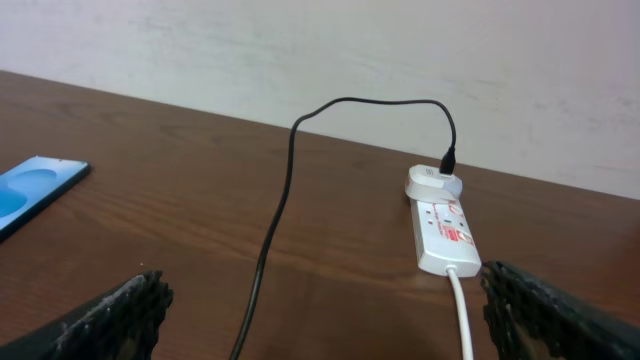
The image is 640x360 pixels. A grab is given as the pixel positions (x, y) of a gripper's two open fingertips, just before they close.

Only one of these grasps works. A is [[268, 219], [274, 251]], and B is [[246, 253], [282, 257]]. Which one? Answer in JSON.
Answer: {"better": "B", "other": "slips"}

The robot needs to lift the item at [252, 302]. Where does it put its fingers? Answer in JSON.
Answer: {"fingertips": [[252, 247], [279, 251]]}

